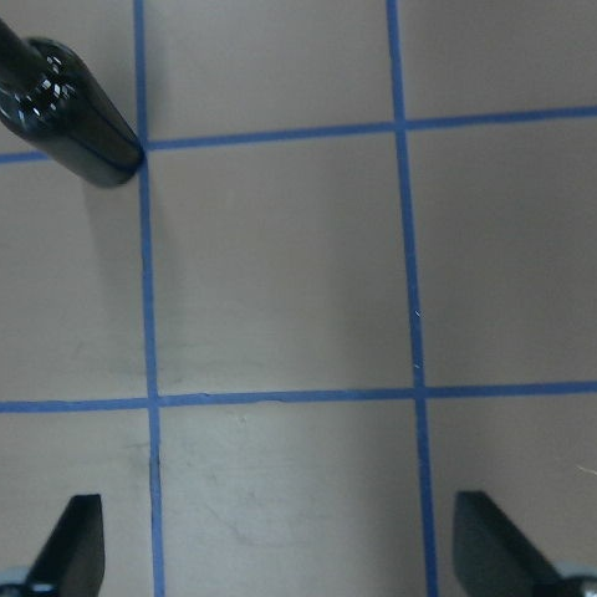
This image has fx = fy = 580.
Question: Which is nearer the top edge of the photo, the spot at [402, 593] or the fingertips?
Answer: The fingertips

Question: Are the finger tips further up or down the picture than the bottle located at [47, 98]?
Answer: Down

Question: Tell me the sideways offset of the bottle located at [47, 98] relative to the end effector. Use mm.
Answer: 131 mm left

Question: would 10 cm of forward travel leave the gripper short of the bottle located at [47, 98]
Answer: Yes

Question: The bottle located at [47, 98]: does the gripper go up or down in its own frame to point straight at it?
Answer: Up

